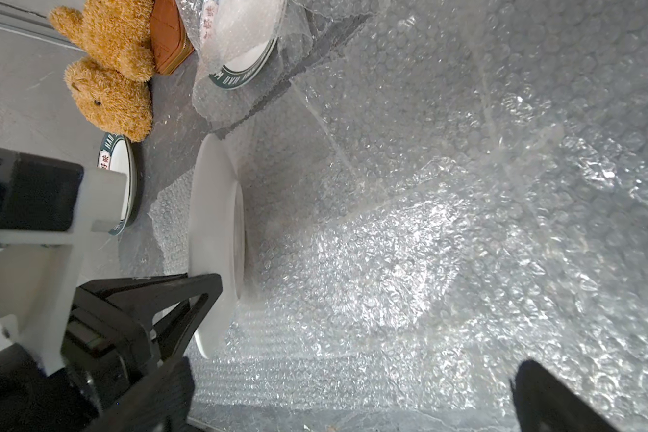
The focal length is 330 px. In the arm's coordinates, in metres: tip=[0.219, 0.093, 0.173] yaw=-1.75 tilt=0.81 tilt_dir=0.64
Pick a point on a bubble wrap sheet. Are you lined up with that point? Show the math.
Bubble wrap sheet: at (549, 176)
Spot straight below the gripper: (508, 278)
Gap right in the image ~ 0.026 m
Gap up in the image ~ 0.064 m
Image right, in the arm's axes = (cos(yaw), sin(yaw)) = (cos(-1.75), sin(-1.75)) = (-0.178, -0.984)
Image up, in the arm's axes = (-sin(yaw), cos(yaw)) = (0.984, -0.178)
Move = gap right * image right + gap up * image up = 0.026 * (-0.178, -0.984) + 0.064 * (0.984, -0.178) = (0.058, -0.037) m
New position = tip + move = (0.219, 0.093) + (0.058, -0.037) = (0.277, 0.056) m
Length of the move = sqrt(0.058**2 + (-0.037)**2) = 0.069 m
Lined up (within 0.02 m)? 0.069 >= 0.02, so no
